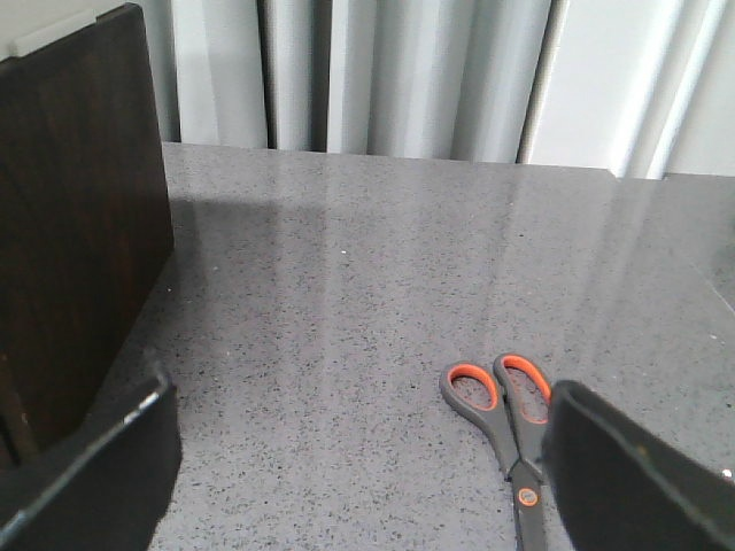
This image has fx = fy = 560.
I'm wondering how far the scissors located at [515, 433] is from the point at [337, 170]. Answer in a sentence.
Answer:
I'd say 42.0 cm.
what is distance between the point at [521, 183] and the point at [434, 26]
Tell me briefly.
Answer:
~21.1 cm
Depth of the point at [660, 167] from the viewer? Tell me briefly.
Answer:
Around 71.7 cm.
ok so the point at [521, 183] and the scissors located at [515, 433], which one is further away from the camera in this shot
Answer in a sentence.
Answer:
The farther one is the point at [521, 183].
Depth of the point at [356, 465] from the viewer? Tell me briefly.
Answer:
33.8 cm, roughly.
